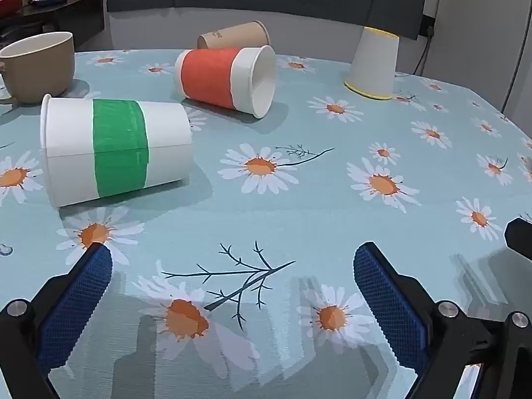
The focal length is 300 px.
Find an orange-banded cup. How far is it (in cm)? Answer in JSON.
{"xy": [230, 77], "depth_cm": 26.3}
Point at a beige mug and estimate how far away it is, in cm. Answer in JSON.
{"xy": [37, 66], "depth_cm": 26.6}
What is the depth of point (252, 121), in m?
0.29
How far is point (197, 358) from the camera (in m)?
0.12
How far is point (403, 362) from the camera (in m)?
0.06
